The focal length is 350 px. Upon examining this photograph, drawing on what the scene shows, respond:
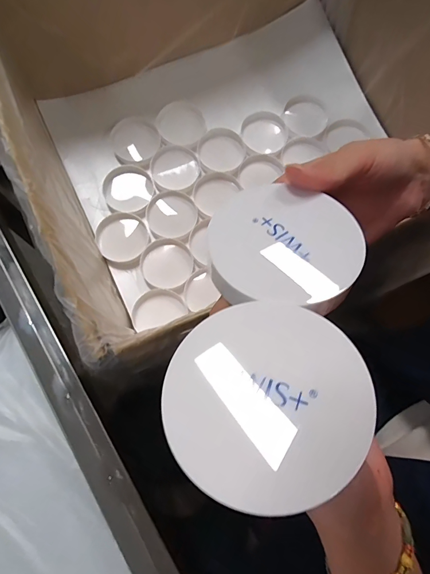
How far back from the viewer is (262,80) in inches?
23.82

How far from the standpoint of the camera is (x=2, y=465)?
12.61 inches

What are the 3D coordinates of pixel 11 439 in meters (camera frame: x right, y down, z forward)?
(-0.191, 0.143, 0.326)

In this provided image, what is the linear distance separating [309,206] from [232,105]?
1.654 ft

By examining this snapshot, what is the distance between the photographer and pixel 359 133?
601mm

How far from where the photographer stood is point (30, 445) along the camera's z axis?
32.5 cm

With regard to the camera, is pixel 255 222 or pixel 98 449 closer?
pixel 255 222

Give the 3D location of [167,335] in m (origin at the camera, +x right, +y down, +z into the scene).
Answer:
(-0.040, 0.041, 0.296)

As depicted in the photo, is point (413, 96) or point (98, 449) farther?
point (413, 96)

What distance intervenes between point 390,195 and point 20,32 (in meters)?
0.503

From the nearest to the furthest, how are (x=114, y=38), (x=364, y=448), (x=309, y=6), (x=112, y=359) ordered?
1. (x=364, y=448)
2. (x=112, y=359)
3. (x=114, y=38)
4. (x=309, y=6)

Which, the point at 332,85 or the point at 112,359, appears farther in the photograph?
the point at 332,85

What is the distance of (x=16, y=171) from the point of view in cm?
31.1

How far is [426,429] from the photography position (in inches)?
13.55

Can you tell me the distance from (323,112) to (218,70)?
195mm

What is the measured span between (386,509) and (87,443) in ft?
0.749

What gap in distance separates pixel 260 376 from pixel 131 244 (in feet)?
1.443

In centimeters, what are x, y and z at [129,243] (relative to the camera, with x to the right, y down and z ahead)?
(-13.1, -6.7, 53.5)

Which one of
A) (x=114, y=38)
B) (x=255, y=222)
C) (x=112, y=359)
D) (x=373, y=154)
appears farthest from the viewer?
(x=114, y=38)

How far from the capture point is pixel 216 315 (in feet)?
0.491

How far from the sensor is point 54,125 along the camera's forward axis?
60.1 centimetres

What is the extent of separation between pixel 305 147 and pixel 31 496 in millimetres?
591

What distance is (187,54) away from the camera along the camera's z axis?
1.991 feet
